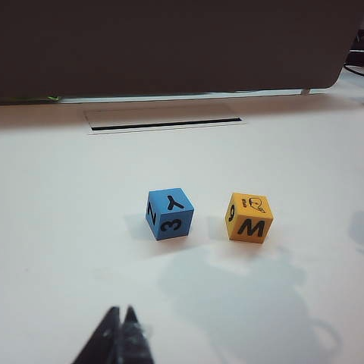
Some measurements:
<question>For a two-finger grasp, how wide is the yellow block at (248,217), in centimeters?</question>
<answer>Around 6.8 centimeters, I'd say.</answer>
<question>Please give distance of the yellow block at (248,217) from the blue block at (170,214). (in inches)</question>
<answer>Straight line: 4.3 inches.</answer>
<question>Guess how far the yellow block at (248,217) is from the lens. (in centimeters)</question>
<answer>Around 47.5 centimeters.</answer>
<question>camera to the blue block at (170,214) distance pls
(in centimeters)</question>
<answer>It's about 46.1 centimeters away.</answer>
